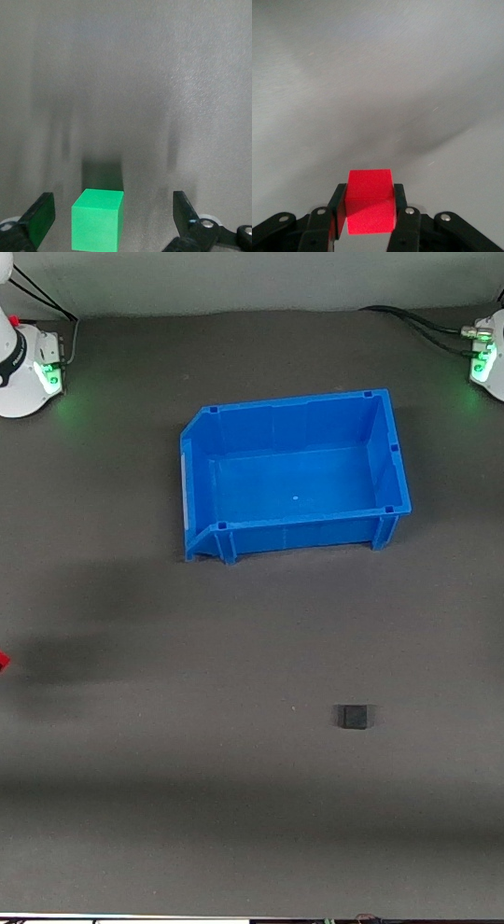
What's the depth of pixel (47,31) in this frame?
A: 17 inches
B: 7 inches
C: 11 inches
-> B
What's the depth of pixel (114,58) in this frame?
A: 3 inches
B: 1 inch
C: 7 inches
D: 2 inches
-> C
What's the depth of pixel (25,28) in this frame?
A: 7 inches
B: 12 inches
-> A
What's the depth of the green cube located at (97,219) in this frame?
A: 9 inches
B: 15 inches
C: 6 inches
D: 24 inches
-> C
